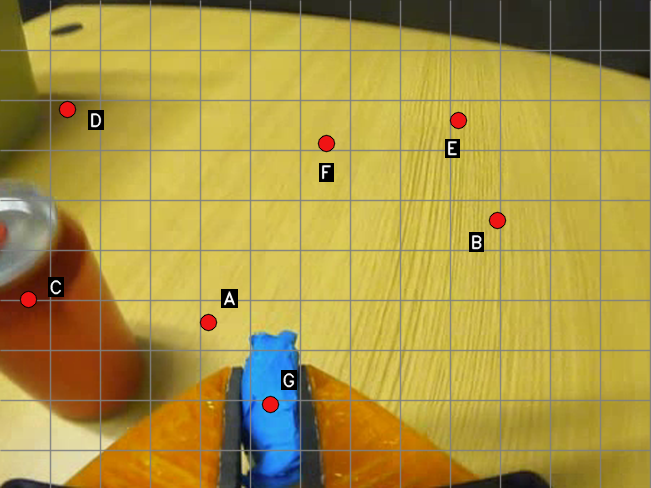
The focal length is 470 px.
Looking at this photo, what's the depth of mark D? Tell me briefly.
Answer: It's about 0.403 m away.
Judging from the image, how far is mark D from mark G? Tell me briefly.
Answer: It comes to 0.430 m.
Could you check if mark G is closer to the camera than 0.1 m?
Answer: No.
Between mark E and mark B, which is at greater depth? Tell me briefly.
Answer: Mark E, I'd say.
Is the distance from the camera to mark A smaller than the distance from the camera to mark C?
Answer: No.
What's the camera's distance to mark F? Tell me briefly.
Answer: Maybe 0.383 m.
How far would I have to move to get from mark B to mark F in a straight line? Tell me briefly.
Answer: Roughly 0.159 m in a straight line.
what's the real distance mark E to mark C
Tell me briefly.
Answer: Straight line: 0.411 m.
